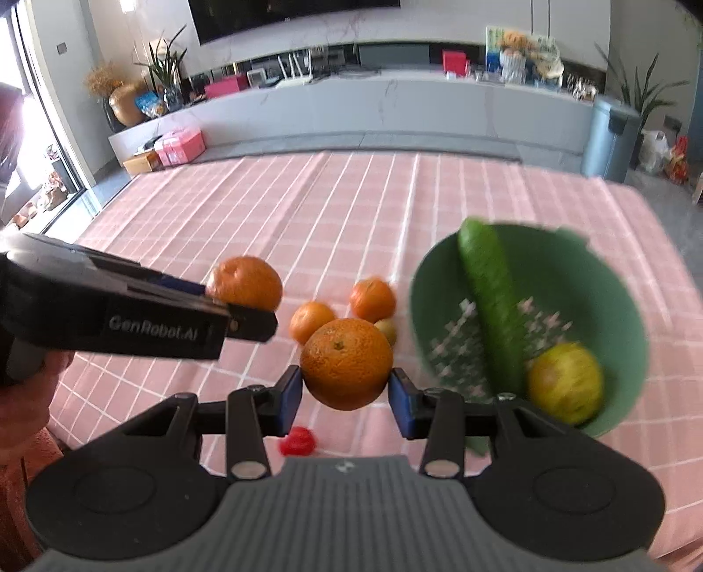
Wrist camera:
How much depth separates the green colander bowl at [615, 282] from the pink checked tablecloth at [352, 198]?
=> Estimated 25.2 cm.
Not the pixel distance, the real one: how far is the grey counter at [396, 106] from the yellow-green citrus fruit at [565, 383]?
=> ~163.7 cm
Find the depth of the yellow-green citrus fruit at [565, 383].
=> It's roughly 18.5 cm from the lens.
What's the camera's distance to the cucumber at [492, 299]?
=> That's 23.2 cm.
